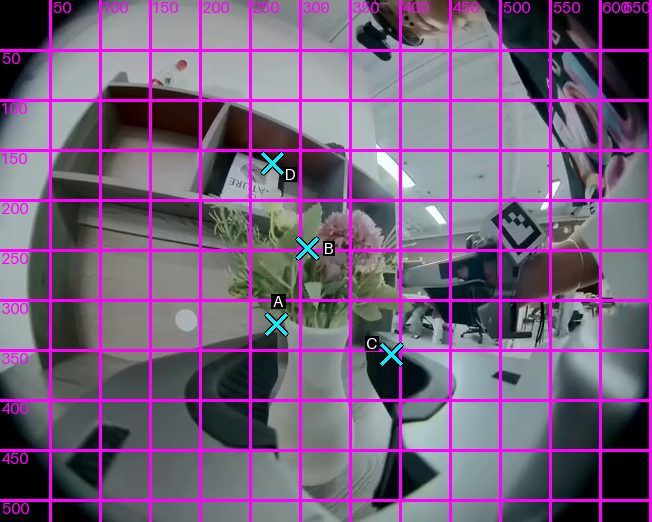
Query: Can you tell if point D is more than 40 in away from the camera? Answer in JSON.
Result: {"estimate": false}
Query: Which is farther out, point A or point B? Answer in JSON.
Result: {"estimate": "point A"}
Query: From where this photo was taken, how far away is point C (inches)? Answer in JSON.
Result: {"estimate_in": 3.1}
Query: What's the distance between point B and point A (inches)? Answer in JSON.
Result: {"estimate_in": 14.0}
